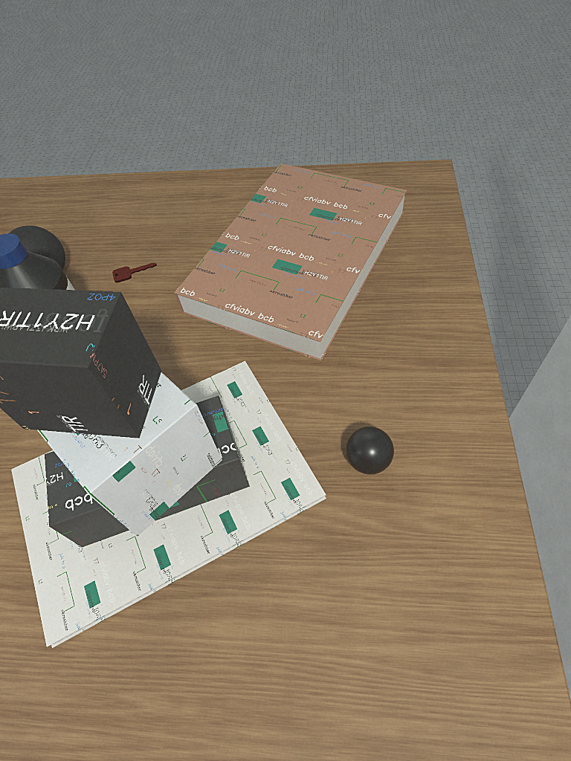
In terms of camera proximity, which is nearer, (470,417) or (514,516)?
(514,516)

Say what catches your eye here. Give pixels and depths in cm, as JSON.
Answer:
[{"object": "book", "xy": [294, 258], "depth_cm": 52.5}, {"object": "ball", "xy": [369, 450], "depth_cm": 38.5}]

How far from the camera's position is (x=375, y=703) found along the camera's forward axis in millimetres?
323

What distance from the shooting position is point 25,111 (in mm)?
2719

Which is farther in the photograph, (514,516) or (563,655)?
(563,655)

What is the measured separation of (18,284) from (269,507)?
292 millimetres

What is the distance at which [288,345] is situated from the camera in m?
0.49

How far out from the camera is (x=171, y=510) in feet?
1.29

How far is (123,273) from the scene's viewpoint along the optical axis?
57.7cm

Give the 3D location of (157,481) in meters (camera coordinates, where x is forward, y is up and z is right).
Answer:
(0.311, -0.065, -0.082)

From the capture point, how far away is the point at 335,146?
7.421 ft

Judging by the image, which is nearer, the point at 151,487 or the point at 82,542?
the point at 151,487

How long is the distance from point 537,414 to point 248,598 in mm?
900

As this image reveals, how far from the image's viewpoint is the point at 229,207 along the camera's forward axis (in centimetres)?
63.7

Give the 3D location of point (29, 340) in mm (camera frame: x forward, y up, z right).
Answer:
(236, 19, -125)

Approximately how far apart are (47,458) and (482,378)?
38.5 cm

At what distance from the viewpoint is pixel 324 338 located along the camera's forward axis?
0.47 m

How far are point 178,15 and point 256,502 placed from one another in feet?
12.96
